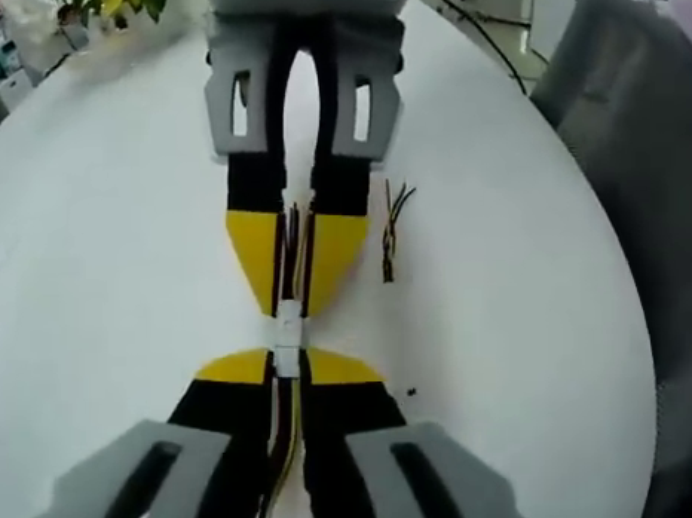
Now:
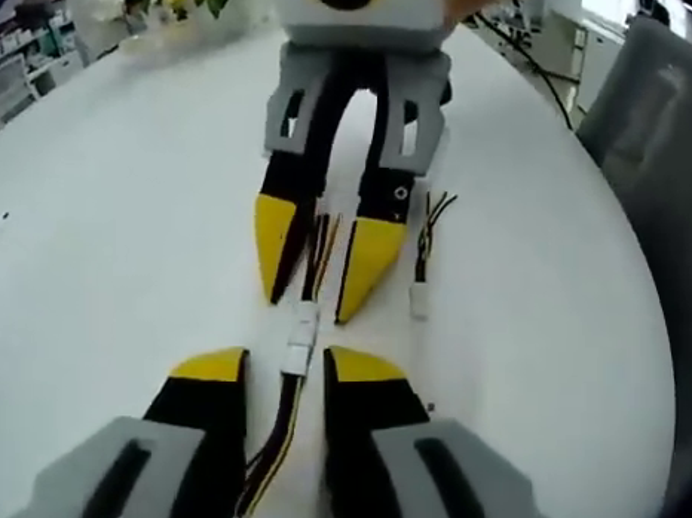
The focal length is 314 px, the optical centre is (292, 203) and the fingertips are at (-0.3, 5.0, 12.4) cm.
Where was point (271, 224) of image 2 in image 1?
[251, 241]
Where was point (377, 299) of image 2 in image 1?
[351, 296]
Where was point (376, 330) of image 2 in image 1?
[353, 324]
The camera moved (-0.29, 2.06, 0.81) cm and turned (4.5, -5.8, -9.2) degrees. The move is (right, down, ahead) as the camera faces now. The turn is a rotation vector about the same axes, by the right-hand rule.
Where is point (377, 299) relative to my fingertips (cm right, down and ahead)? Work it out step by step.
In image 1: (351, 296)
Lens distortion: small
Without the rotation = (351, 296) rotated by (-4.5, 5.8, 9.2) degrees = (368, 337)
Disparity in y = 337 − 299 = 38 px
Pixels from centre = 337 − 203 = 134 px
Depth = (focal length × move down − pixels from centre × move ahead) ÷ disparity = (314 × 2.06 − 134 × 0.81) ÷ 38 = (646.84 − 108.54) ÷ 38 = 538.3 ÷ 38 = 14.2 cm
Right of the camera ≈ 4.1 cm
Down from the camera ≈ 4.6 cm
From the fingertips = (right, down, depth) − fingertips = (4.1, 4.6, 14.2) − (-0.3, 5.0, 12.4) = (4.4, -0.4, 1.8) cm
Between the fingers? no
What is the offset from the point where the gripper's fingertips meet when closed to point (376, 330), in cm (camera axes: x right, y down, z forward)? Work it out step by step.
In image 1: (353, 324)
Lens distortion: small
Without the rotation = (353, 324) rotated by (-4.5, 5.8, 9.2) degrees = (366, 368)
Disparity in y = 368 − 330 = 38 px
Pixels from centre = 368 − 203 = 165 px
Depth = (focal length × move down − pixels from centre × move ahead) ÷ disparity = (314 × 2.06 − 165 × 0.81) ÷ 38 = (646.84 − 133.65) ÷ 38 = 513.19 ÷ 38 = 13.5 cm
Right of the camera ≈ 4.0 cm
Down from the camera ≈ 6.0 cm
From the fingertips = (right, down, depth) − fingertips = (4.0, 6.0, 13.5) − (-0.3, 5.0, 12.4) = (4.3, 1.0, 1.1) cm
Between the fingers? maybe
